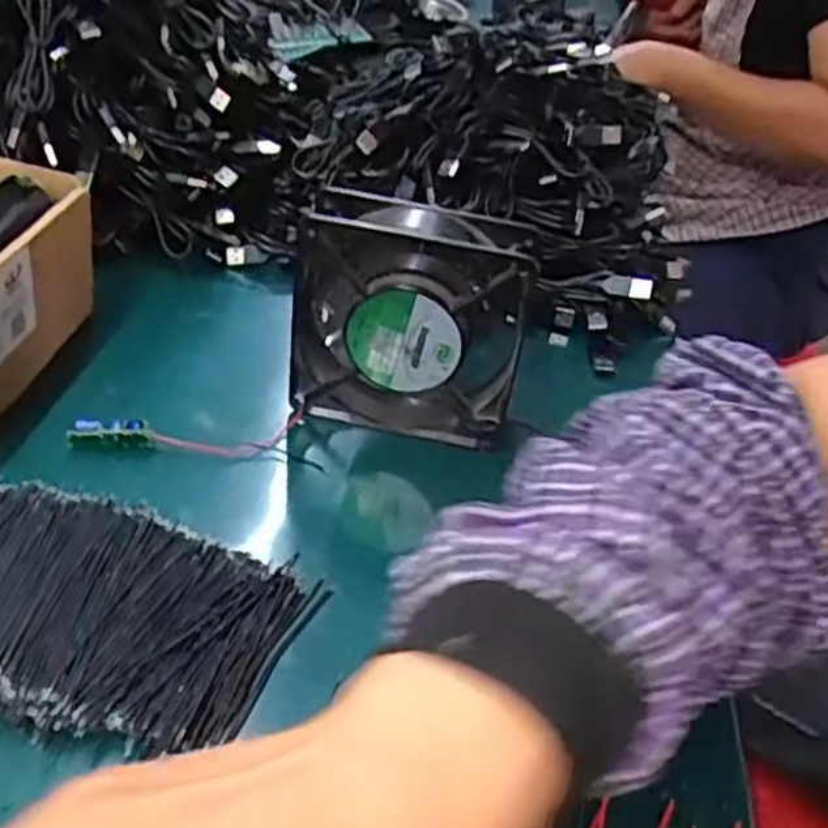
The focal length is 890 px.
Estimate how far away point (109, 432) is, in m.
0.453
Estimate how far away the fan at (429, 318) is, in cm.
47.6
